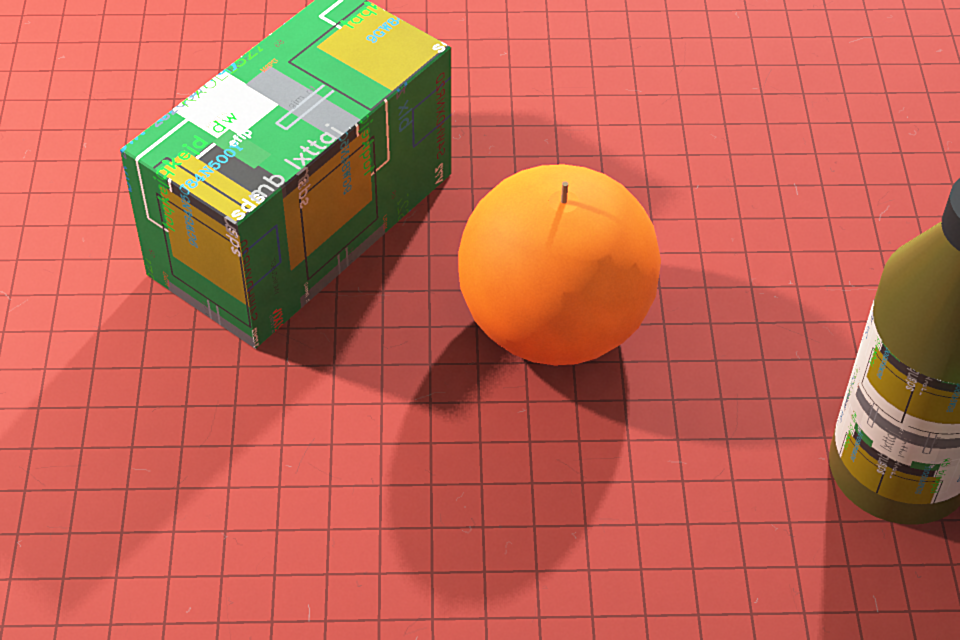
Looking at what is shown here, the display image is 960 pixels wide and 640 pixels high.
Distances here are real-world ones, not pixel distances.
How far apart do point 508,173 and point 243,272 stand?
6.22 inches

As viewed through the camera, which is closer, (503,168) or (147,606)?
(147,606)

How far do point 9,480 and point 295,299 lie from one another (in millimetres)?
139

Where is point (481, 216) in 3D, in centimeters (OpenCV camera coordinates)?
(0.1, -4.1, 69.0)

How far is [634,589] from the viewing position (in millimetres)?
657

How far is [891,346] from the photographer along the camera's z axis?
0.611 meters

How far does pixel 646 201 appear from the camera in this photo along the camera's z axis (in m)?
0.783

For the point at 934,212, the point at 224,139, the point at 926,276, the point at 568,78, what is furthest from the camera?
the point at 568,78

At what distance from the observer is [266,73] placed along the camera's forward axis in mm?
717

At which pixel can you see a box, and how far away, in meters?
(291,163), 0.685 meters

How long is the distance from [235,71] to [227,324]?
106 mm

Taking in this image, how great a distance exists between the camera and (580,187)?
68.4cm

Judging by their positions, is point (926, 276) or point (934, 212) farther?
point (934, 212)

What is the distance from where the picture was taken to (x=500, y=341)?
2.287 ft

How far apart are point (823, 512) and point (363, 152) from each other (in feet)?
0.778

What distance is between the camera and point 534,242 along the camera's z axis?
0.670 metres

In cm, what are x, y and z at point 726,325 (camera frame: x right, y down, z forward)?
(10.6, 0.2, 73.8)

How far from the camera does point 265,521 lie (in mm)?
674
